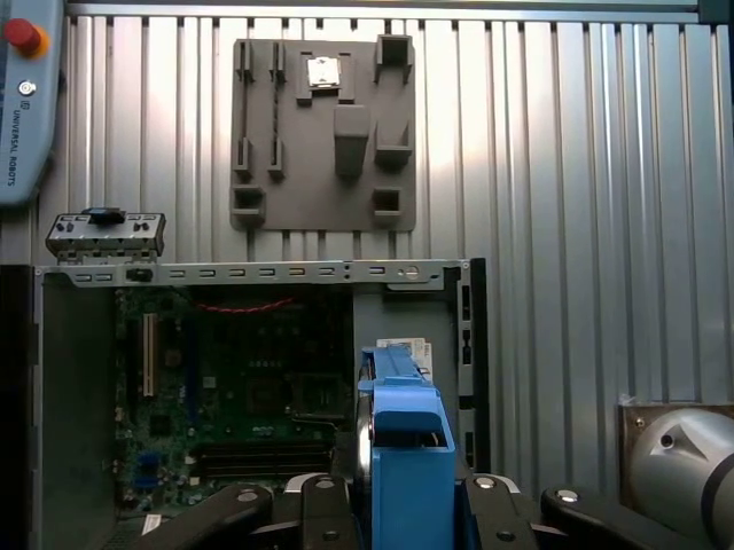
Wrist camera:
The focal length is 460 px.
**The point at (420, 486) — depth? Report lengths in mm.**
115 mm.

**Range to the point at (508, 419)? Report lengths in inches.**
20.3 in.

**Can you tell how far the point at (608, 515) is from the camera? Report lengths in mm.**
101 mm.

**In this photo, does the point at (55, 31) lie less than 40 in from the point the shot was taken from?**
Yes.

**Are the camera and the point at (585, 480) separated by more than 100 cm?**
No.

